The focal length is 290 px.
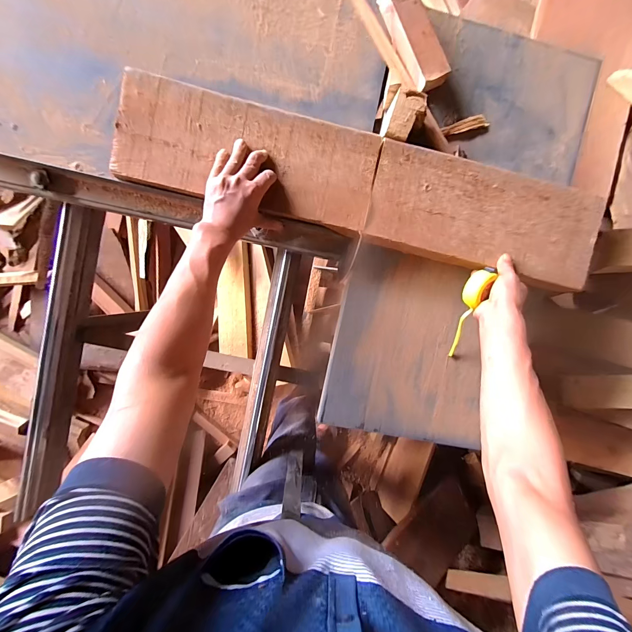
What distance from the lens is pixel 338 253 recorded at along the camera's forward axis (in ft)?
1.821

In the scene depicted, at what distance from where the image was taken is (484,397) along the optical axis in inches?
16.26

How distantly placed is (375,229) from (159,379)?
15.97 inches

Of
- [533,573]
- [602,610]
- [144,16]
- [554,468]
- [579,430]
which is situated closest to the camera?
[602,610]

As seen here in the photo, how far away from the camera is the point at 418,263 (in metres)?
0.563

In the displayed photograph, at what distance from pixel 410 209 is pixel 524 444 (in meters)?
0.391

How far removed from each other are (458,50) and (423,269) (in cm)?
41.7

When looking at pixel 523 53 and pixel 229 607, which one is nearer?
pixel 229 607

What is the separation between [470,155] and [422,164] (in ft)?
0.451

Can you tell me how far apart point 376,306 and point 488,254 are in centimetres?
22.0

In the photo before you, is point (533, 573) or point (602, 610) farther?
point (533, 573)

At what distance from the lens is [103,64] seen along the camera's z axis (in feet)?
1.642

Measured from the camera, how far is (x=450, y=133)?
55.2cm

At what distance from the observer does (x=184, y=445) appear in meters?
1.144

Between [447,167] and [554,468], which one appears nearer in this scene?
[554,468]

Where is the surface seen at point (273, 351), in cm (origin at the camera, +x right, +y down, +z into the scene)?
(-9.1, 7.5, 61.4)

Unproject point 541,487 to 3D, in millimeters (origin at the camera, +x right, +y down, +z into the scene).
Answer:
(247, 188, 316)

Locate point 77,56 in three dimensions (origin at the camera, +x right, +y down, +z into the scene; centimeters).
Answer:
(-40.9, -44.5, 49.6)

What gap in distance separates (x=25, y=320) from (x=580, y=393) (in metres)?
1.936

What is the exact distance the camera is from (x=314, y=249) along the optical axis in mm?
558

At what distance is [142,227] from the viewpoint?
3.253 feet

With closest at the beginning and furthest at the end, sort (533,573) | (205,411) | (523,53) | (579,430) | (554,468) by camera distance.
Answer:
(533,573) → (554,468) → (523,53) → (579,430) → (205,411)

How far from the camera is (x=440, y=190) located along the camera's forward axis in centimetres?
51.4
